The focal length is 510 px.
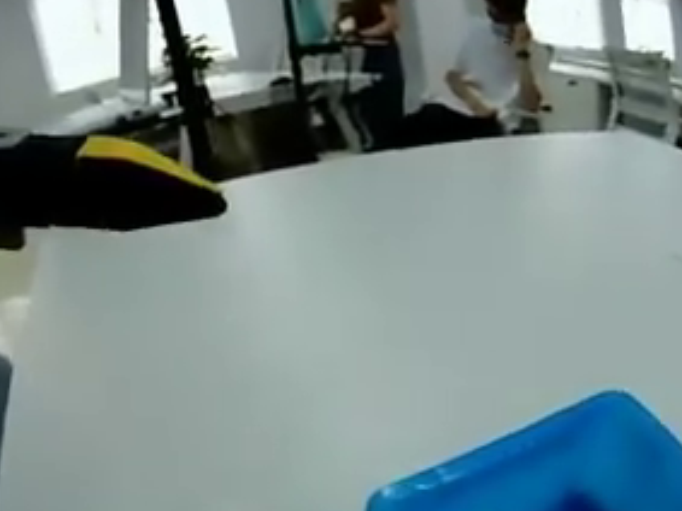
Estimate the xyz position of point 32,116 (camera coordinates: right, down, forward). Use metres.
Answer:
(-2.341, -1.216, 3.423)

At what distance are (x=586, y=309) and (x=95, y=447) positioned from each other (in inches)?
13.05

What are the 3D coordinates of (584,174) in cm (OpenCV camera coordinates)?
(34.0, -12.1, 64.5)

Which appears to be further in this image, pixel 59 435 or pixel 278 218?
pixel 278 218

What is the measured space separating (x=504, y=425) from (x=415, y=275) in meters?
0.167

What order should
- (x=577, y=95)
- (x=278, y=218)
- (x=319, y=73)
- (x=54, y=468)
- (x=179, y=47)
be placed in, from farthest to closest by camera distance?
(x=577, y=95)
(x=319, y=73)
(x=179, y=47)
(x=278, y=218)
(x=54, y=468)

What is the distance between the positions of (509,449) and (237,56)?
14.054ft

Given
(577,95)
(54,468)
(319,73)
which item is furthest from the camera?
(577,95)

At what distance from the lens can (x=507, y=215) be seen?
1.656 feet

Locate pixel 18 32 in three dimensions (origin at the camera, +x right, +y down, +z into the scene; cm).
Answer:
(-234.6, -190.4, 316.0)

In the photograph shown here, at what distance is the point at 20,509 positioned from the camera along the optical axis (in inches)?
7.30

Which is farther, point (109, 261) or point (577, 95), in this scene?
point (577, 95)

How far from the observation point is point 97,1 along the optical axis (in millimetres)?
3363

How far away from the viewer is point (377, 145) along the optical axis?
227.7 centimetres

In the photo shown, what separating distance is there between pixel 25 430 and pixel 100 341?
9.6cm

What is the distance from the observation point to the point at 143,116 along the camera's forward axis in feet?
2.134

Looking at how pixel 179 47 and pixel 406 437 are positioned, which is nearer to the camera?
pixel 406 437

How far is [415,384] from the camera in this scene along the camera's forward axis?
10.71 inches

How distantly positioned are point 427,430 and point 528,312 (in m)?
0.139

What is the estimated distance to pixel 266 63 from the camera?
13.412 feet

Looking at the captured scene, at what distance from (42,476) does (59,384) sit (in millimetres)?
85

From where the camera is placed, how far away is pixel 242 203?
1.904ft

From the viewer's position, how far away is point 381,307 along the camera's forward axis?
350 mm
